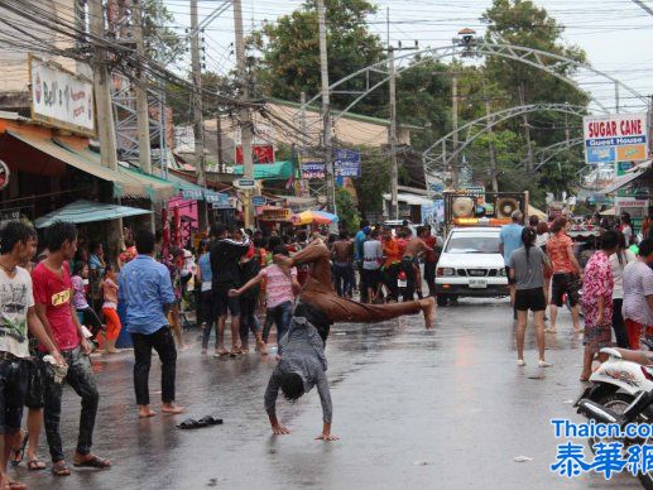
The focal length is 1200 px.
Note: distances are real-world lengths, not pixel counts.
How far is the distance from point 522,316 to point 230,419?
5100 millimetres

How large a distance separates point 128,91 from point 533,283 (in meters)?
27.1

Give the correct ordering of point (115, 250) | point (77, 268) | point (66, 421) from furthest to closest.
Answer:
point (115, 250) > point (77, 268) > point (66, 421)

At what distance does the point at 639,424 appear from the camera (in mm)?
7938

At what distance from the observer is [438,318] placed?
24451 mm

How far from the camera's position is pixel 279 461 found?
9725mm

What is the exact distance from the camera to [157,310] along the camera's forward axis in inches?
480

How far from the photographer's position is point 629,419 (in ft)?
26.5

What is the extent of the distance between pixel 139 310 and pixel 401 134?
6219 centimetres

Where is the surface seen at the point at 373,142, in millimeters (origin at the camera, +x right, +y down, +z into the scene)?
(2797, -6161, 72080)

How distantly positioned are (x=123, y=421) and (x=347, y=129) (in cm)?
6122

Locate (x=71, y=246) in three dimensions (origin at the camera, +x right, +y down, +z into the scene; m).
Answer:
(-2.09, 0.02, 9.86)

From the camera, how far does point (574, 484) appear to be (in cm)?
864

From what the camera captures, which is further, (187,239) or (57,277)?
(187,239)

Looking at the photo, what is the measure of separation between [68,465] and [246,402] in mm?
3498

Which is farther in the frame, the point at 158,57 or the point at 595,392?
the point at 158,57

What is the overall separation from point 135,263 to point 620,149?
35.6m

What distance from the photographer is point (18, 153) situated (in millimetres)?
26430

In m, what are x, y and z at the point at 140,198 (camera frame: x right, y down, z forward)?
(-4.50, -1.12, 29.16)

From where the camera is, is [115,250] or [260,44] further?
[260,44]

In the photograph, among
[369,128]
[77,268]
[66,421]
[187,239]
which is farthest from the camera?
[369,128]

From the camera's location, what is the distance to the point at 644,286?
1281cm

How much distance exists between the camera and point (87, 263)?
67.2ft
